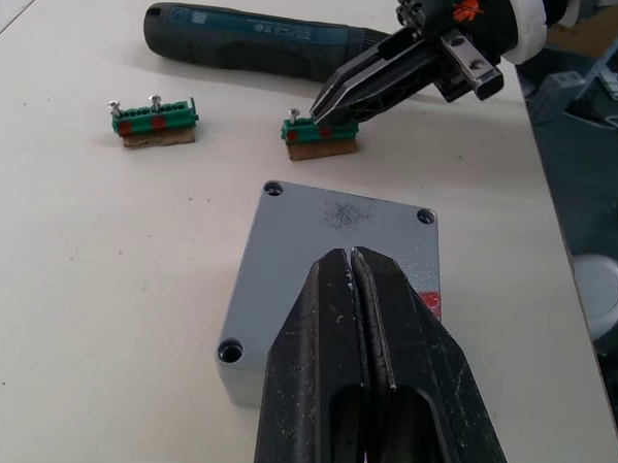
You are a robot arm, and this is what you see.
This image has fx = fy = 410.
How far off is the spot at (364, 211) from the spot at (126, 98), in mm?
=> About 189 millimeters
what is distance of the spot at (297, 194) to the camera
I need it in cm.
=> About 16.3 centimeters
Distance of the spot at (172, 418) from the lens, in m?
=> About 0.161 meters
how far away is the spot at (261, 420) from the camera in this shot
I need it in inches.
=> About 2.2 inches
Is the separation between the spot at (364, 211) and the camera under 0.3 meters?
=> Yes
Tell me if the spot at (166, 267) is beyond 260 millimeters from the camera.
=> No
